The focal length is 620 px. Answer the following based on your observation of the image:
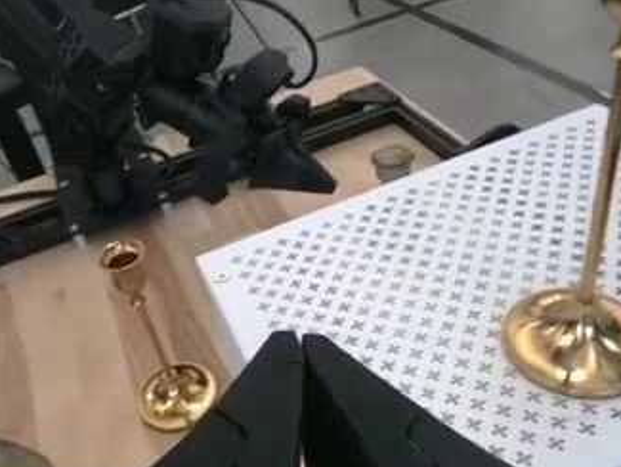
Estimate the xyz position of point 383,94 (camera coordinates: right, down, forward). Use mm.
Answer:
(92, -180, 831)

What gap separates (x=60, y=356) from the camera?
1.841 feet

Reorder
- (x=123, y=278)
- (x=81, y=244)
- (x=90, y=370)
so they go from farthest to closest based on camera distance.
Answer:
1. (x=81, y=244)
2. (x=90, y=370)
3. (x=123, y=278)

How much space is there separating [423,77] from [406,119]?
2147 mm

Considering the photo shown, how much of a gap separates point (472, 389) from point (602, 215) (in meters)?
0.098

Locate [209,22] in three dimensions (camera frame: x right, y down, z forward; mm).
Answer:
(-90, -184, 543)

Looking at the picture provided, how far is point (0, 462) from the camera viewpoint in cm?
42.6

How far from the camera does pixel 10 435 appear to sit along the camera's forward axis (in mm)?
498

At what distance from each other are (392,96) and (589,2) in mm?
2816

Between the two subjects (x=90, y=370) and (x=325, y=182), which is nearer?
(x=90, y=370)

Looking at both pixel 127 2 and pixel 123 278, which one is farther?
pixel 127 2

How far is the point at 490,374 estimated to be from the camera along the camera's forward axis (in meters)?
0.310

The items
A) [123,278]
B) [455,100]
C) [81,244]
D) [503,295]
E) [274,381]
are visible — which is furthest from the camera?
[455,100]

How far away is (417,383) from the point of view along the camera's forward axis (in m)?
0.308

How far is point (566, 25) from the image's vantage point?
3.015m

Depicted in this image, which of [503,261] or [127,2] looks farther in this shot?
[127,2]

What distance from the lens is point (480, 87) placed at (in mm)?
2684

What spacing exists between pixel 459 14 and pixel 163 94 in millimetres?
3024

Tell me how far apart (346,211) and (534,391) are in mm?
172

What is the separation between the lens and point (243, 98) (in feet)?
1.922

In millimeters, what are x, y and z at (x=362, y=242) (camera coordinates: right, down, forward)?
(31, 6, 396)

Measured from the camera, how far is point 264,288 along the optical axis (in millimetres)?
374

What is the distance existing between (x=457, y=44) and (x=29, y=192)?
2.608 m
